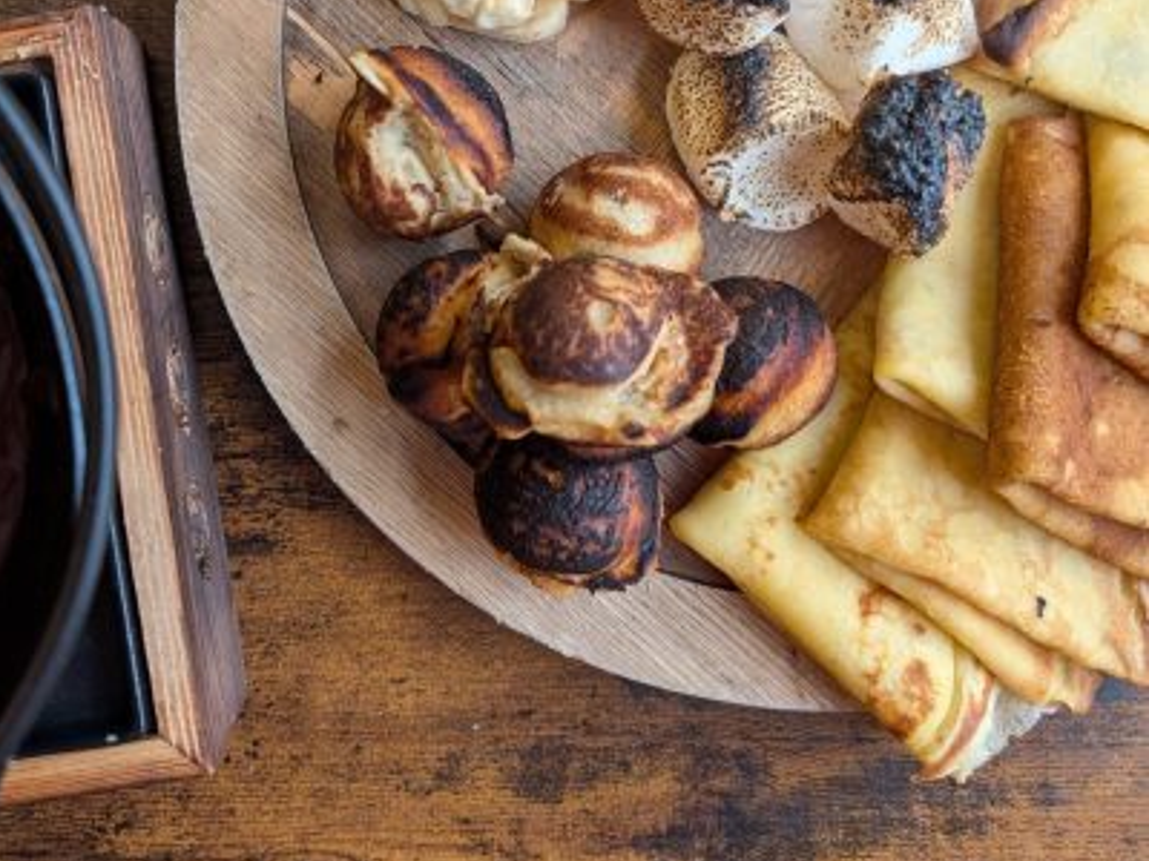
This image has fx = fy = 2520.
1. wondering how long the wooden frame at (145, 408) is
138 mm
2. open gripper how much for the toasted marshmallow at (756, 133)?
31 mm
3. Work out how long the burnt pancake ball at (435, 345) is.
37 mm
